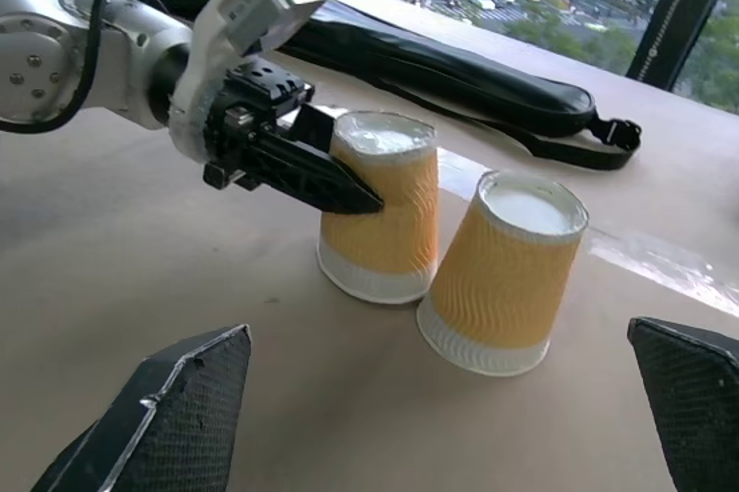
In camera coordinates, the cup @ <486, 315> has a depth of 26.8 cm.
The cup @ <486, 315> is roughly 6.2 cm across.
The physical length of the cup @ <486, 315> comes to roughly 10.6 cm.
